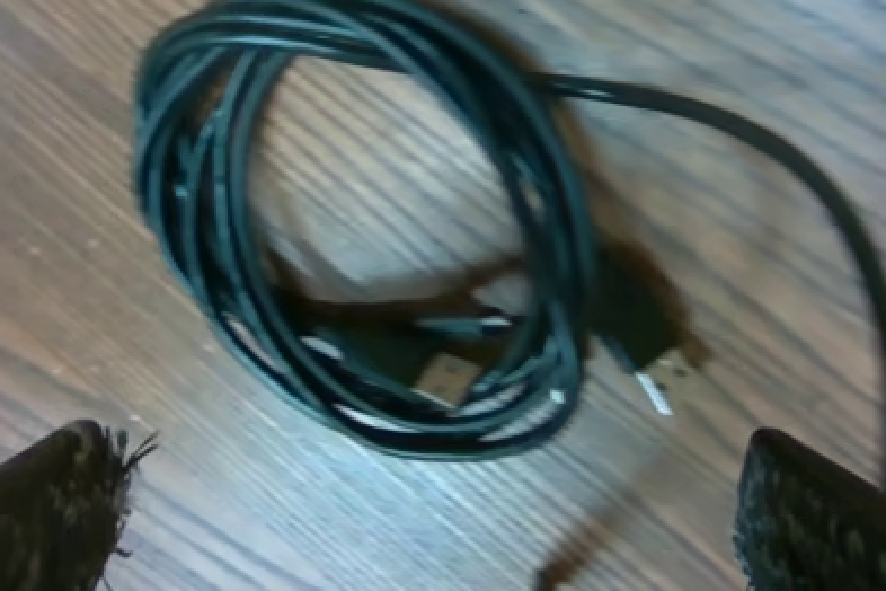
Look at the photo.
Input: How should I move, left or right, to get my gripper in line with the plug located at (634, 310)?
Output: Right.
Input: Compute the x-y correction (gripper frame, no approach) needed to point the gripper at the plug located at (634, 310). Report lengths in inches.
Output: Right: 1.9 inches, down: 1.2 inches.
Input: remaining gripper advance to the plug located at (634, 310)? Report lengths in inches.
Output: About 3.2 inches.
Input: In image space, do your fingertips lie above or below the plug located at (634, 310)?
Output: Below.
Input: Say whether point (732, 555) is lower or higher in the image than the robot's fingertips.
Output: Lower.
